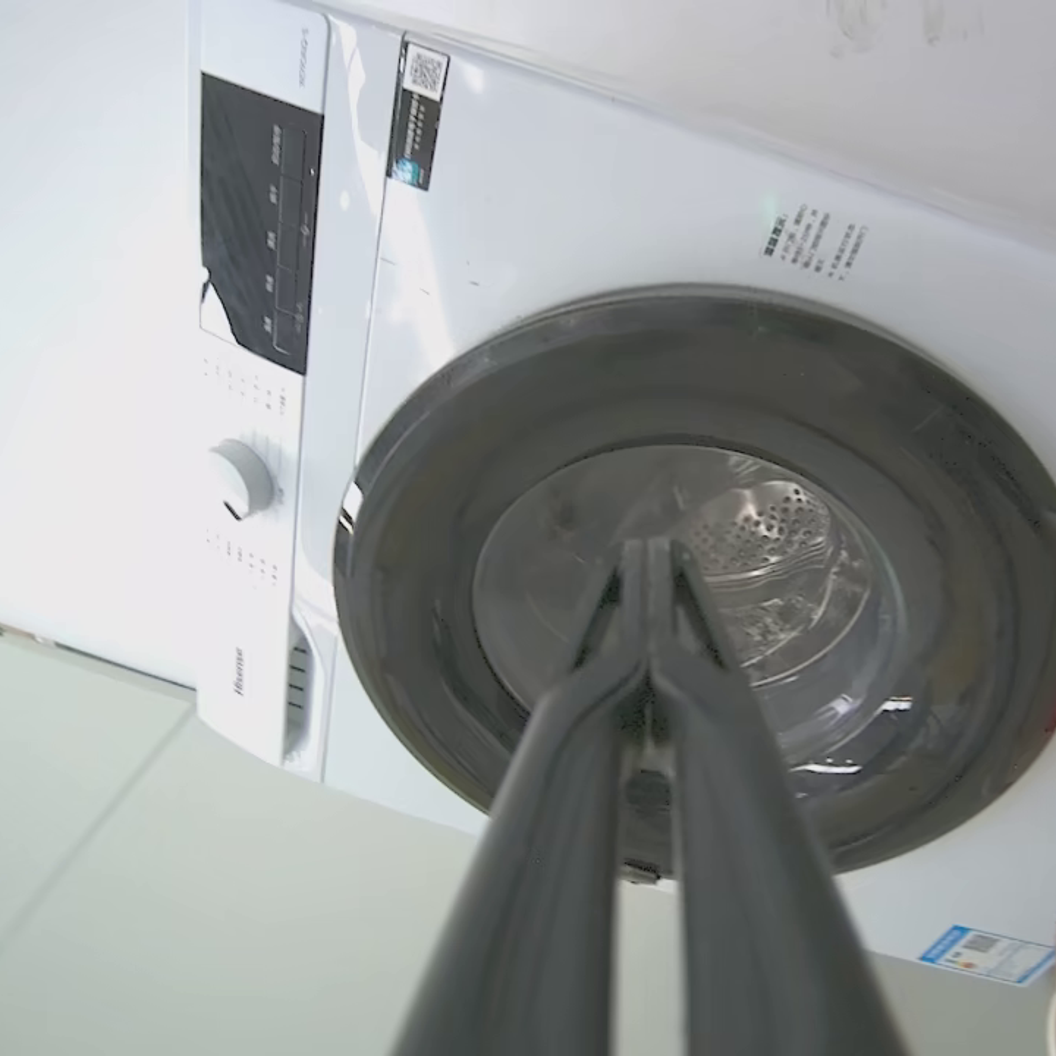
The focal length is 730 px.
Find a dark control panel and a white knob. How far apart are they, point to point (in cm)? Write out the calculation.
Dark control panel: at (260, 222), depth: about 42.0 cm
White knob: at (241, 478), depth: about 49.6 cm
Gap in the image plane: about 15.4 cm
Depth gap = 49.6 - 42.0 = 7.6 cm
Total distance = sqrt(gap in the image plane^2 + depth gap^2) = sqrt(15.4^2 + 7.6^2) = 17.2 cm
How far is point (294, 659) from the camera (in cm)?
59.1
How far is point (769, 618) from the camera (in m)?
0.576
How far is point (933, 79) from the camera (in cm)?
82.9
